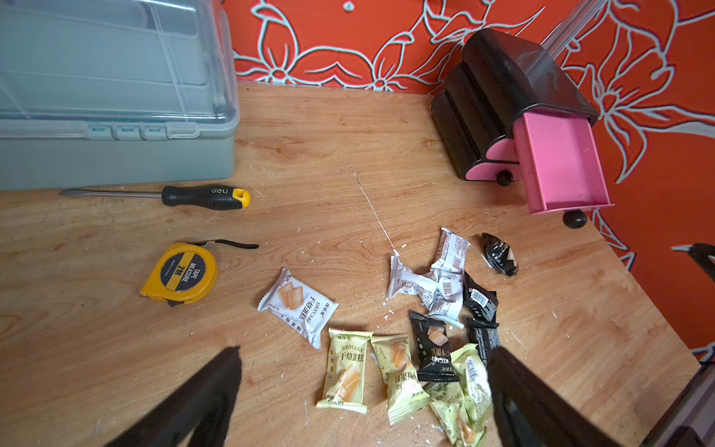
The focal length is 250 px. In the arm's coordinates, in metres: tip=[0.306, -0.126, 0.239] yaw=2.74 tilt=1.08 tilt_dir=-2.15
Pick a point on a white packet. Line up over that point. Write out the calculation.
White packet: at (304, 308)
Going straight down, the gripper lands at: (297, 380)
Offset right in the image ~ -0.003 m
Offset up in the image ~ 0.067 m
Image right, in the arm's axes = (cos(yaw), sin(yaw)) = (cos(2.74), sin(2.74)) = (-0.920, 0.391)
Image up, in the arm's axes = (-sin(yaw), cos(yaw)) = (-0.391, -0.920)
Move = offset right * image right + offset up * image up = -0.003 * (-0.920, 0.391) + 0.067 * (-0.391, -0.920) = (-0.023, -0.063) m
Target = tip + move = (0.306, -0.126) + (-0.023, -0.063) = (0.283, -0.189) m
Distance to move = sqrt((-0.023)**2 + (-0.063)**2) = 0.067 m
Lined up to begin with (within 0.02 m)? 0.067 >= 0.02, so no
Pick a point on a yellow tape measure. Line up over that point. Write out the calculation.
Yellow tape measure: at (182, 278)
Going straight down, the gripper lands at: (297, 380)
Offset right in the image ~ -0.135 m
Offset up in the image ~ 0.086 m
Image right, in the arm's axes = (cos(yaw), sin(yaw)) = (cos(2.74), sin(2.74)) = (-0.920, 0.391)
Image up, in the arm's axes = (-sin(yaw), cos(yaw)) = (-0.391, -0.920)
Move = offset right * image right + offset up * image up = -0.135 * (-0.920, 0.391) + 0.086 * (-0.391, -0.920) = (0.091, -0.132) m
Target = tip + move = (0.306, -0.126) + (0.091, -0.132) = (0.397, -0.258) m
Distance to move = sqrt(0.091**2 + (-0.132)**2) = 0.160 m
Lined up to begin with (within 0.02 m)? 0.160 >= 0.02, so no
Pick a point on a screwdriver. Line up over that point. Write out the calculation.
Screwdriver: at (222, 197)
Going straight down, the gripper lands at: (297, 380)
Offset right in the image ~ -0.122 m
Offset up in the image ~ 0.185 m
Image right, in the arm's axes = (cos(yaw), sin(yaw)) = (cos(2.74), sin(2.74)) = (-0.920, 0.391)
Image up, in the arm's axes = (-sin(yaw), cos(yaw)) = (-0.391, -0.920)
Move = offset right * image right + offset up * image up = -0.122 * (-0.920, 0.391) + 0.185 * (-0.391, -0.920) = (0.040, -0.218) m
Target = tip + move = (0.306, -0.126) + (0.040, -0.218) = (0.346, -0.344) m
Distance to move = sqrt(0.040**2 + (-0.218)**2) = 0.222 m
Lined up to begin with (within 0.02 m)? 0.222 >= 0.02, so no
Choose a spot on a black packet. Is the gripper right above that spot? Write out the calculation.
Black packet: at (435, 370)
Going straight down, the gripper lands at: (297, 380)
Offset right in the image ~ 0.159 m
Offset up in the image ~ 0.010 m
Image right, in the arm's axes = (cos(yaw), sin(yaw)) = (cos(2.74), sin(2.74)) = (-0.920, 0.391)
Image up, in the arm's axes = (-sin(yaw), cos(yaw)) = (-0.391, -0.920)
Move = offset right * image right + offset up * image up = 0.159 * (-0.920, 0.391) + 0.010 * (-0.391, -0.920) = (-0.150, 0.053) m
Target = tip + move = (0.306, -0.126) + (-0.150, 0.053) = (0.156, -0.073) m
Distance to move = sqrt((-0.150)**2 + 0.053**2) = 0.159 m
Lined up (within 0.02 m)? 0.159 >= 0.02, so no
